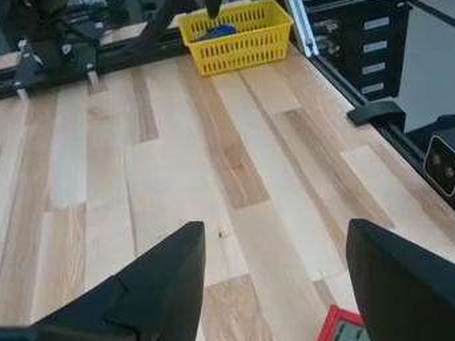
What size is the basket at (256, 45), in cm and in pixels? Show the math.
Real size ≈ 15.0 cm
Edge pixels: (188, 47), (292, 23)
Size in the image = √((292 - 188)² + (47 - 23)²) = 107 px
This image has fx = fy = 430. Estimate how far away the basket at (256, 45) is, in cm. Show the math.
Depth = focal length · real size / size in the image = 430 · 15.0 / 107 = 60.3 cm
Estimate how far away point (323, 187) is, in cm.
41.8
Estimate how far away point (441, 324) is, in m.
0.07
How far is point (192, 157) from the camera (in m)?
0.48
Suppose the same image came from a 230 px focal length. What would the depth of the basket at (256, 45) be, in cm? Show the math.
Depth = focal length · real size / size in the image = 230 · 15.0 / 107 = 32.2 cm
